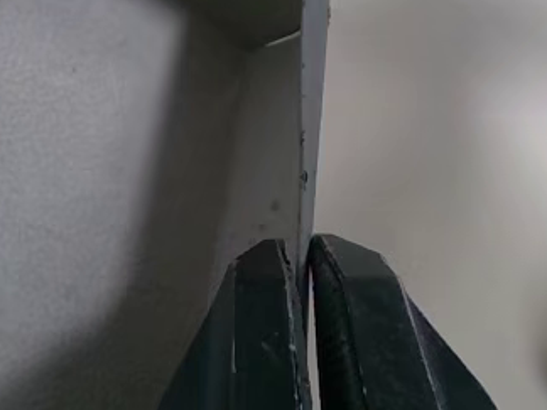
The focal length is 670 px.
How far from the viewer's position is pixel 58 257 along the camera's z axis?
11.1 cm

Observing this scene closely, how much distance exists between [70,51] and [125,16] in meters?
0.02

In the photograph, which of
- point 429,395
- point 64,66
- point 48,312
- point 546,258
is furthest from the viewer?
point 546,258

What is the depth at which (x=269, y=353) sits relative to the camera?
6.8 centimetres

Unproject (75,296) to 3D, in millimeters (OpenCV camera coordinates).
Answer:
(-33, 15, 109)

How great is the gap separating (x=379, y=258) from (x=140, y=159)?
6.4 cm

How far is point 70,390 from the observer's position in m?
0.10

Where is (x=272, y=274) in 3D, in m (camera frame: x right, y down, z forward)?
(0.000, 0.008, 0.081)

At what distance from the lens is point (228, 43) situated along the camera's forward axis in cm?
16.7

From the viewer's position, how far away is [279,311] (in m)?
0.07

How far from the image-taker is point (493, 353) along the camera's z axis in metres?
0.17

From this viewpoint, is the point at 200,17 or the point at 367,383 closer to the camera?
the point at 367,383

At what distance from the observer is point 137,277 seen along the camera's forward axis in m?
0.12

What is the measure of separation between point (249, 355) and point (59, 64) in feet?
0.30

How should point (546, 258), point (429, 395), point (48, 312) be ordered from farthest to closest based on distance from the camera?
point (546, 258) > point (48, 312) > point (429, 395)

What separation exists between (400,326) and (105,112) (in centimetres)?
8.5

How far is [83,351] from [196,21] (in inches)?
3.59

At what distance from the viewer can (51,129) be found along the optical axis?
4.95 inches

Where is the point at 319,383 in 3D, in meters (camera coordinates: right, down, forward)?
(0.005, 0.020, 0.076)

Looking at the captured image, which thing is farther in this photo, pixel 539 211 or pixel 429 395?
pixel 539 211

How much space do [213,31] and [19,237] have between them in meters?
0.08

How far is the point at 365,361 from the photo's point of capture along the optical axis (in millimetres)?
68
